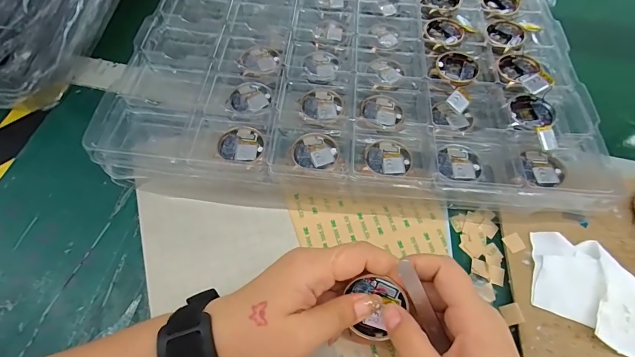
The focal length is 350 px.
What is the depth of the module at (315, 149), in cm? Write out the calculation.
Edges: (293, 151), (337, 151)
Actual span ≈ 4.1 cm
Span in the image = 337 − 293 = 44 px
Depth = focal length × actual span / span in the image = 350 × 4.1 / 44 = 32.6 cm
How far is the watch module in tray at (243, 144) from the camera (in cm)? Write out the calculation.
Edges: (218, 144), (263, 144)
Actual span ≈ 4.2 cm
Span in the image = 263 − 218 = 45 px
Depth = focal length × actual span / span in the image = 350 × 4.2 / 45 = 32.7 cm
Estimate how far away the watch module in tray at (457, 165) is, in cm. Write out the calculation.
Edges: (438, 165), (480, 165)
Actual span ≈ 3.9 cm
Span in the image = 480 − 438 = 42 px
Depth = focal length × actual span / span in the image = 350 × 3.9 / 42 = 32.5 cm
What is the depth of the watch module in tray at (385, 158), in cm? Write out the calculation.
Edges: (365, 158), (410, 158)
Actual span ≈ 4.2 cm
Span in the image = 410 − 365 = 45 px
Depth = focal length × actual span / span in the image = 350 × 4.2 / 45 = 32.7 cm
